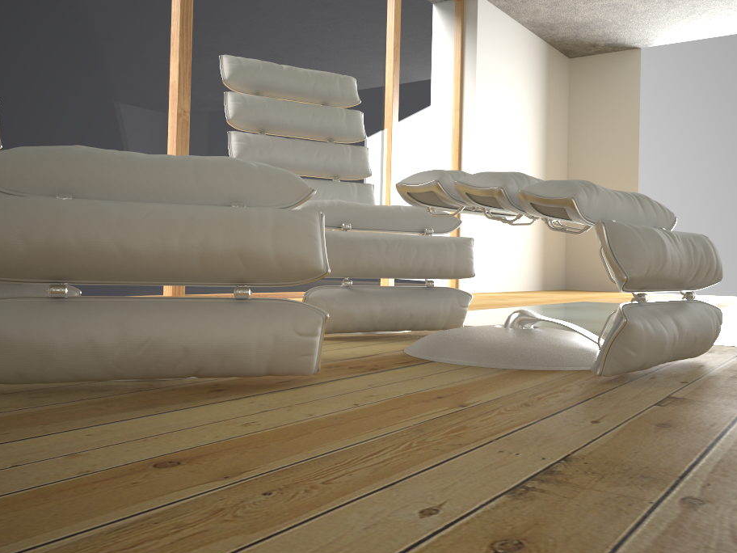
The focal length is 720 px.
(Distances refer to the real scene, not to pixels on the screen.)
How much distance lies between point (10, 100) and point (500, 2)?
429 cm

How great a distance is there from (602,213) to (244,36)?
9.77ft

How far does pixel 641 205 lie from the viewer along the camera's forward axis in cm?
160

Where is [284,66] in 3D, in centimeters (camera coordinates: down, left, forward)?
(-80, 32, 270)

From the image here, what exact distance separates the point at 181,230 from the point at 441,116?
4763 mm

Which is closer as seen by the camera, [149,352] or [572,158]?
[149,352]

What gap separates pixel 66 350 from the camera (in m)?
1.08

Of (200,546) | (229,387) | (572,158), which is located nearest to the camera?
(200,546)

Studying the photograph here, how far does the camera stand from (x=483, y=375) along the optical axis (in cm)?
138

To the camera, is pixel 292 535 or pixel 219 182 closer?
pixel 292 535

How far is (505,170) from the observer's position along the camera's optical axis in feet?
20.6

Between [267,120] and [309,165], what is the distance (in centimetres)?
22

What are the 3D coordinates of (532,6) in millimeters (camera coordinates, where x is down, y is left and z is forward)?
(-2304, -1399, 6030)

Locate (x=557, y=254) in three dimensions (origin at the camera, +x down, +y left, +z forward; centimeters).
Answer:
(-23, -194, 733)

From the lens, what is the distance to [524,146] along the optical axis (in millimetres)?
6609

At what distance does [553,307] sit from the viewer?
3895mm

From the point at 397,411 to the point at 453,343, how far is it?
607 mm

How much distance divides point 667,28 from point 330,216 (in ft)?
18.7

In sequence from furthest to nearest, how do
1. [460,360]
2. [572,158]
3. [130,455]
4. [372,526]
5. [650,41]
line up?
1. [572,158]
2. [650,41]
3. [460,360]
4. [130,455]
5. [372,526]

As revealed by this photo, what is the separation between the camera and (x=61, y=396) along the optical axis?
109 cm

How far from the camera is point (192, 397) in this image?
1.10 meters

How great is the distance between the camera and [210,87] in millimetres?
3730

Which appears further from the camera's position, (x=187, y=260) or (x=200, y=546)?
(x=187, y=260)
